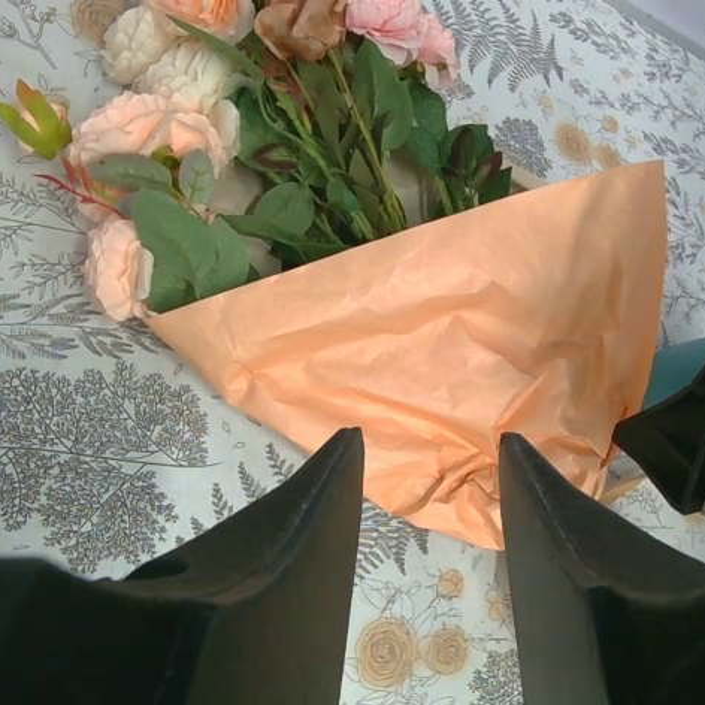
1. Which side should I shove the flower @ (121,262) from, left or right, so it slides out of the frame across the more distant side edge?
left
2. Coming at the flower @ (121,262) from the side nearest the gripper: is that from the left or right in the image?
right
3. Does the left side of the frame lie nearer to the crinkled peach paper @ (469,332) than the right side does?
no
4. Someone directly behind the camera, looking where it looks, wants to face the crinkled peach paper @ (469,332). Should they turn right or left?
right
